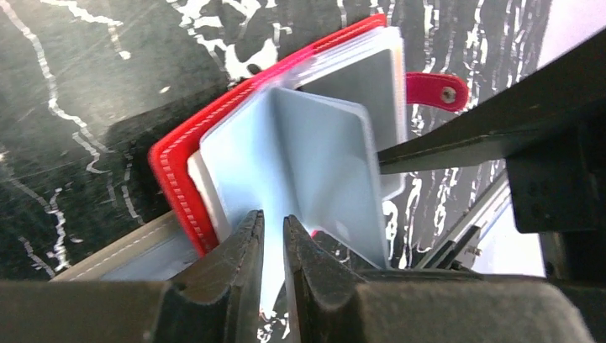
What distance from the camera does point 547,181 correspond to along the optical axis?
0.161 m

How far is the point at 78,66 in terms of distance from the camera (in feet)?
0.344

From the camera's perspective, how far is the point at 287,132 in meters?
0.158

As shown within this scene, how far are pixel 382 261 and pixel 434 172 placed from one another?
0.203 metres

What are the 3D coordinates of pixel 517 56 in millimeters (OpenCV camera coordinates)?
(249, -134, 439)

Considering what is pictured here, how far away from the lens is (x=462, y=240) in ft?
1.589

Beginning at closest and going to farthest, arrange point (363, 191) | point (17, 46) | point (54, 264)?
point (17, 46) → point (54, 264) → point (363, 191)

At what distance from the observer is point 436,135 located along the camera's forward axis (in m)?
0.155

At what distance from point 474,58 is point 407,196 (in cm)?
14.3

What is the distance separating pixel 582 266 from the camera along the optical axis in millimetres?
149

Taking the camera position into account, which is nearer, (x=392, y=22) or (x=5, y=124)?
(x=5, y=124)

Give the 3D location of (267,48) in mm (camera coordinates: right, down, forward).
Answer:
(-16, -54, 158)

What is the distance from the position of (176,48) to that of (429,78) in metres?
0.148

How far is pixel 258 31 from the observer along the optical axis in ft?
0.499

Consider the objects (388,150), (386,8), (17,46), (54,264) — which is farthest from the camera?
(386,8)

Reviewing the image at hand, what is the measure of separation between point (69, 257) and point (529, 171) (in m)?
0.192

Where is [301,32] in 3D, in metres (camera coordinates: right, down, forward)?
(-0.001, -0.065, 0.171)

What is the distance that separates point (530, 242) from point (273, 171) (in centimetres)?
66.3

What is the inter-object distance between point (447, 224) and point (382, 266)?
0.282 m

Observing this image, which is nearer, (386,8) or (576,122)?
(576,122)

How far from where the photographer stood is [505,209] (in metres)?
0.623

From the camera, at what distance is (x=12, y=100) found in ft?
0.311

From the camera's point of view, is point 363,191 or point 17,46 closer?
point 17,46
